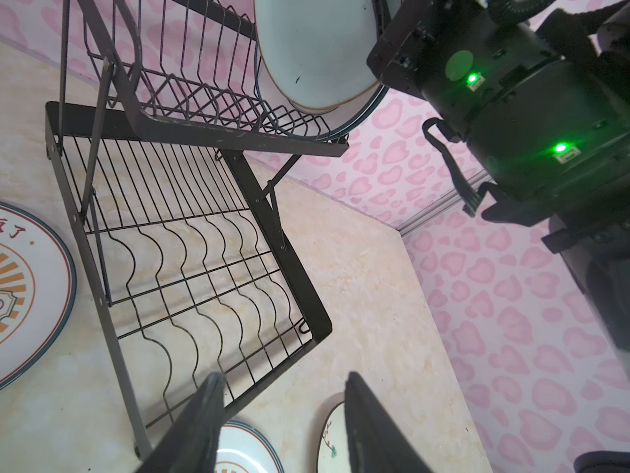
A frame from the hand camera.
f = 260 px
Operator: I want to know how far the surface at column 73, row 452 is from the camera. A rough figure will do.
Robot: In camera coordinates, the surface at column 73, row 452 has a depth of 220 millimetres.
Operator: I need to know if the dish rack at column 305, row 282 is closer than 300 millimetres to the camera.
Robot: nope
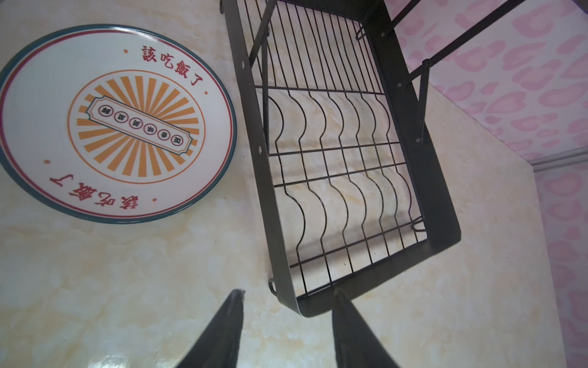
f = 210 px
Operator: I want to know how far the surface at column 455, row 325 is from the camera. A rough figure will do.
Robot: In camera coordinates, the surface at column 455, row 325 has a depth of 353 millimetres.
Operator: I need to know if the orange sunburst at column 113, row 133 is closer than 300 millimetres to the camera.
Robot: yep
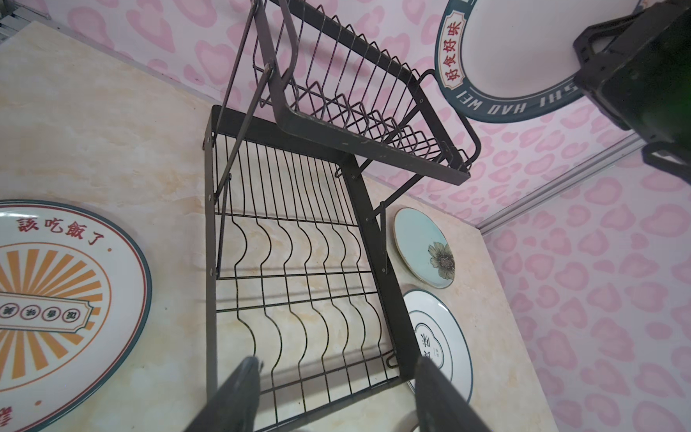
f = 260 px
Operator: I want to know how far the sunburst plate at column 43, row 297 is from the camera. A rough figure will do.
Robot: In camera coordinates, the sunburst plate at column 43, row 297 has a depth of 237 millimetres.
Operator: I need to know if the surface at column 130, row 222 is closer than 560 millimetres to the camera.
Robot: yep
